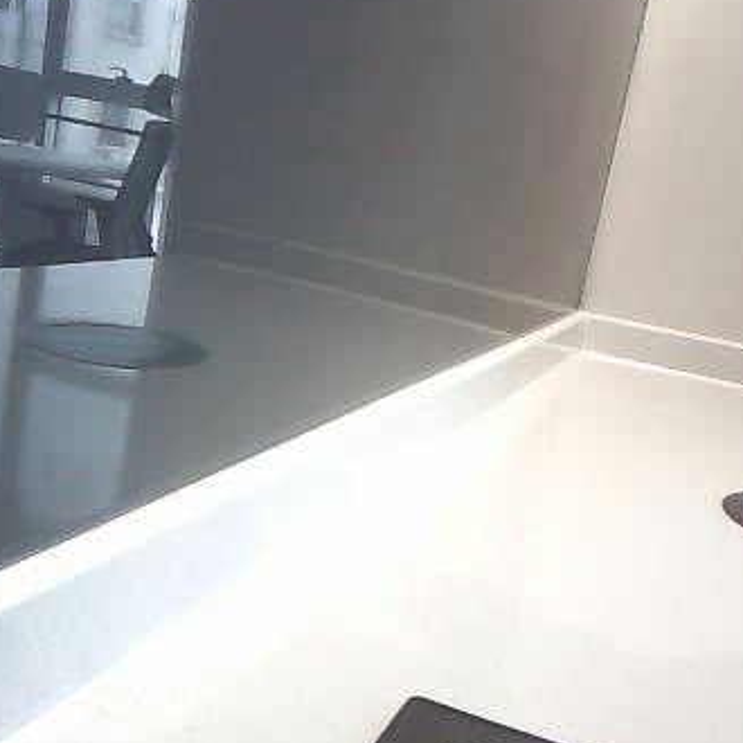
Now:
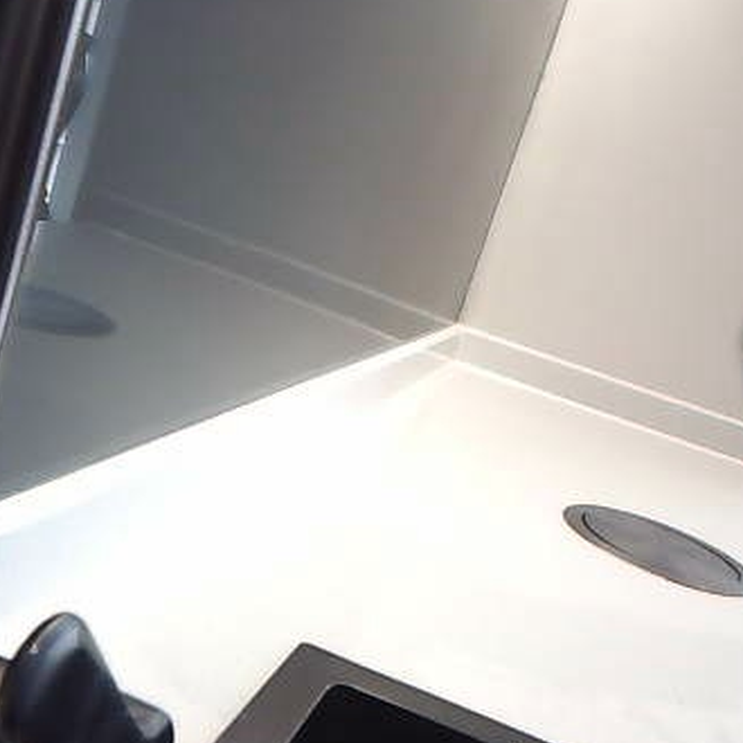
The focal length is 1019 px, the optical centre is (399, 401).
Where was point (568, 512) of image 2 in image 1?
[728, 502]
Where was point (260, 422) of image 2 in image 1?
[355, 438]
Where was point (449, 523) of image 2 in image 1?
[587, 531]
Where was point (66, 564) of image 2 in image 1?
[127, 626]
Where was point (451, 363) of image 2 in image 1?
[577, 353]
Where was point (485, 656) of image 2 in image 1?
[644, 690]
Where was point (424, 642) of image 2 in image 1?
[566, 680]
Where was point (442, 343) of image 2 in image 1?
[562, 332]
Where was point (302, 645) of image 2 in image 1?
[412, 699]
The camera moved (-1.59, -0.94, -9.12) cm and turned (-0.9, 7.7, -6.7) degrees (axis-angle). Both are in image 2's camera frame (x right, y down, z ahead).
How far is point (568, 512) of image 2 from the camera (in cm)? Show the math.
Same point in image 1: (728, 502)
Lens distortion: small
Without the rotation = (728, 502) rotated by (0.9, -7.7, 6.7) degrees = (570, 511)
Shift in x = 570 - 568 = 2 px, too small to triangulate
Depth ≈ 91.5 cm
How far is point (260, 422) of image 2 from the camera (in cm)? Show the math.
Same point in image 1: (355, 438)
Lens distortion: small
Without the rotation = (355, 438) rotated by (0.9, -7.7, 6.7) degrees = (213, 409)
Shift in x = 213 - 260 = -47 px
Pixels from centre = 213 - 399 = -186 px
Depth = (focal length * move right - pixels from centre * move ahead) / shift = (1019 * (-1.59) - (-186) * (-9.12)) / (-47) = (-1620.21 - 1696.32) / (-47) = -3316.53 / (-47) = 70.6 cm
